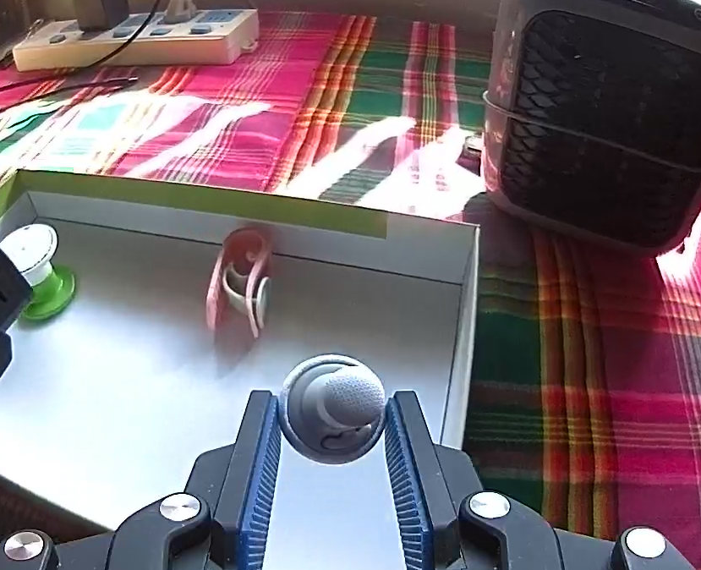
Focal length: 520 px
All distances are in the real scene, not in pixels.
- Give me the direct distance from point (304, 87) to point (594, 456). Tell me briefly.
- Around 30.3 cm.
- Give me the direct distance from point (185, 155) to point (404, 316). Tell me briefly.
- Around 17.2 cm.
- Give me the direct distance from point (278, 70) to point (633, 117). Tell me briefly.
- Around 27.7 cm.
- Distance from camera: which is greater, point (278, 70) or point (633, 117)? Tell me briefly.
- point (278, 70)
- quick q: point (404, 316) under 11 cm from the cam? Write 1 for yes and 0 for no.
- 0
- Quick one: depth of point (504, 383)? Tell me briefly.
- 19.4 cm or so.
- Depth of point (304, 87) from the viewer? Tell me briefly.
- Depth: 35.6 cm.
- Is point (185, 155) nearer the camera than point (594, 456) is? Write 1 for yes and 0 for no.
- 0
